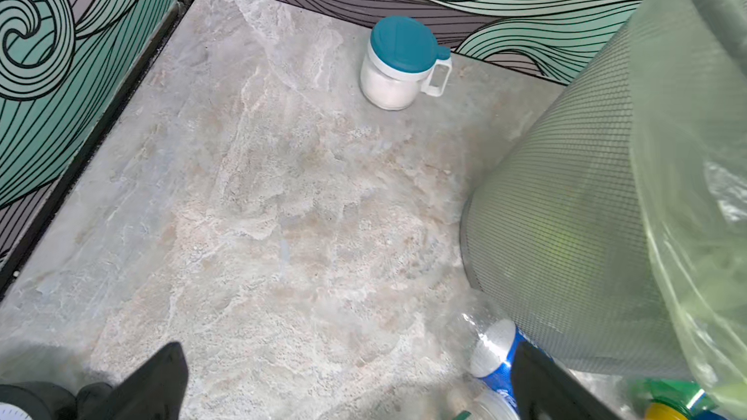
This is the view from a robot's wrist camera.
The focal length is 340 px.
Up or down: which image direction moves the gripper away from the teal lid seen at (399, 62)?
A. down
B. up
=> A.
Which way — right or left — should the gripper move to back off from the blue-labelled bottle seen at (496, 360)?
A. right
B. left
=> B.
Hey, can you tell whether the teal lid seen at (399, 62) is left or right of the gripper in this picture?
A. left
B. right
=> B.
To reach the teal lid seen at (399, 62), which vertical direction in the picture must the blue-labelled bottle seen at (496, 360) travel?
A. down
B. up
=> B.
